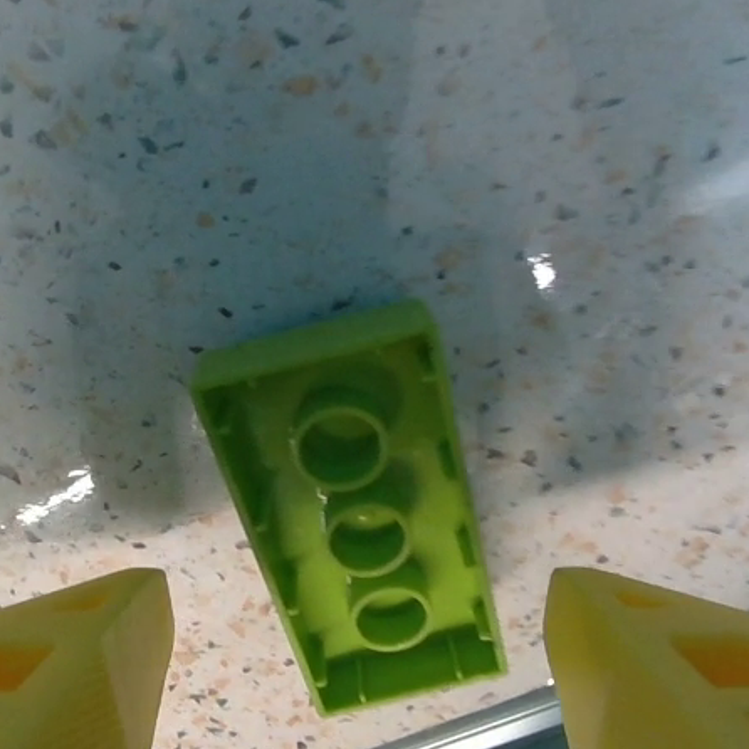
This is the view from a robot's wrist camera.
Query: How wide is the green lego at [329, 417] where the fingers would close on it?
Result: 3.2 cm
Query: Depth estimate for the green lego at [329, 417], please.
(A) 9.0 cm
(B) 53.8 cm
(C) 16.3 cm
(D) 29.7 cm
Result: A
